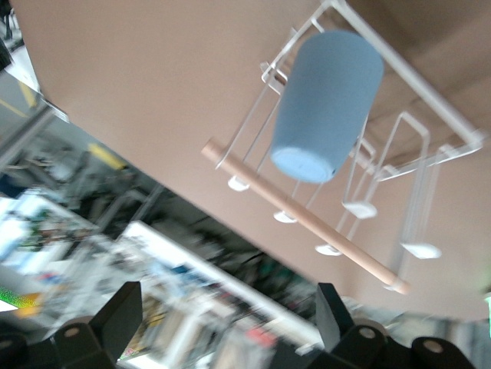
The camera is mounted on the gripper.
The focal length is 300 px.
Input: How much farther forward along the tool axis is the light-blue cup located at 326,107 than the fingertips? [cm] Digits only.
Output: 5.7
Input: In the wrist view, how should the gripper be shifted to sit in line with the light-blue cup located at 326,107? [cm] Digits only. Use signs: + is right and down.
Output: [6.6, -11.5]
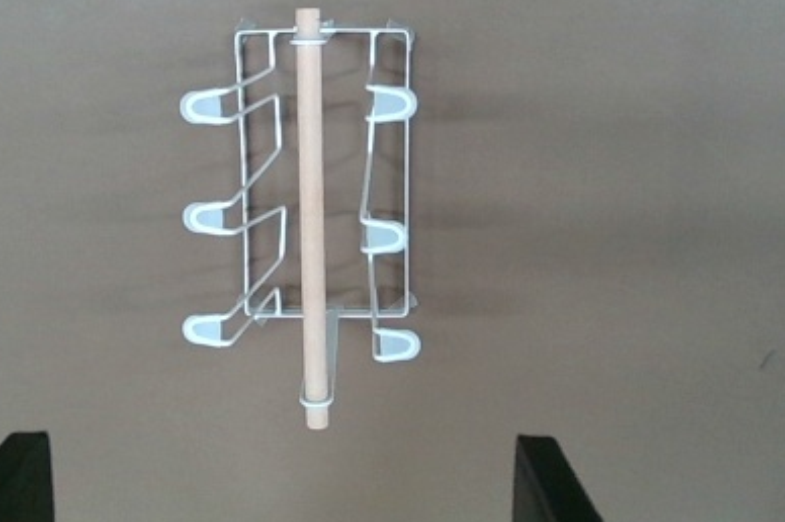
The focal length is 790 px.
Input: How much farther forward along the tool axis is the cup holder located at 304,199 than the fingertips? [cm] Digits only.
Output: 28.4
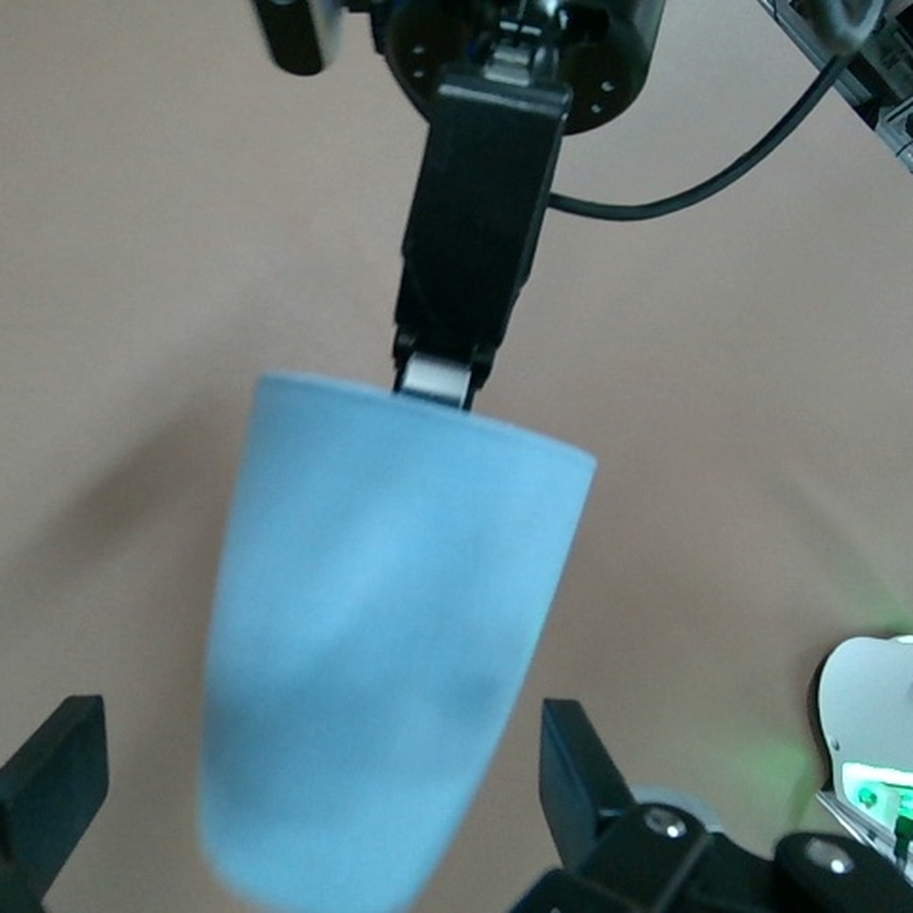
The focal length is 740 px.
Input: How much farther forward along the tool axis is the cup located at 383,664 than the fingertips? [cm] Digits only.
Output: 9.3
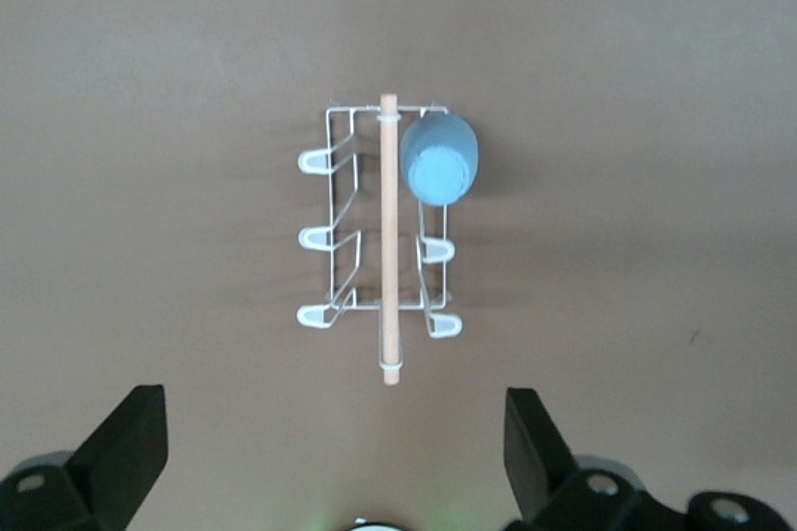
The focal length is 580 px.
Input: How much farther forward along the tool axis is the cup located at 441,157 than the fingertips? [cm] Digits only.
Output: 32.3
